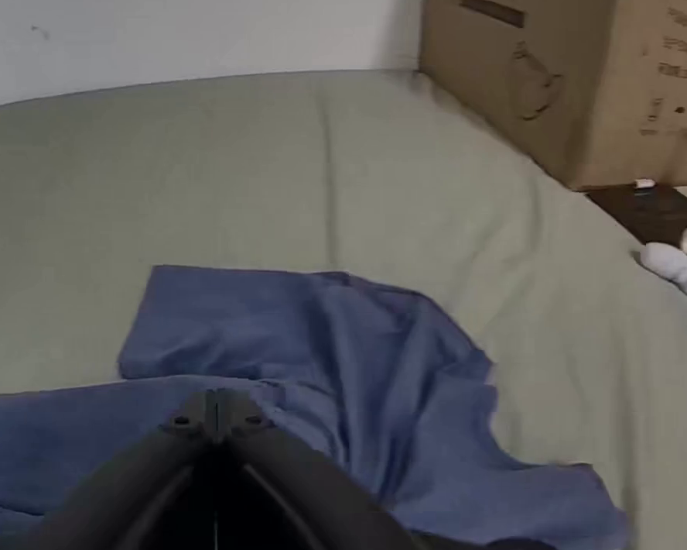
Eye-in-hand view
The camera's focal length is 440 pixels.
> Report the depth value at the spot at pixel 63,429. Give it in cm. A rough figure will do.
26 centimetres
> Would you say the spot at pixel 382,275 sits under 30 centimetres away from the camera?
no
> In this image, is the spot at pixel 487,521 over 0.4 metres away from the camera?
no
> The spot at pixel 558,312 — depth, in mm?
429 millimetres
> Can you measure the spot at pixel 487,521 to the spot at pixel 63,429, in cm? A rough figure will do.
30 centimetres
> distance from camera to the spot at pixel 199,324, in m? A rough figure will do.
0.37 metres
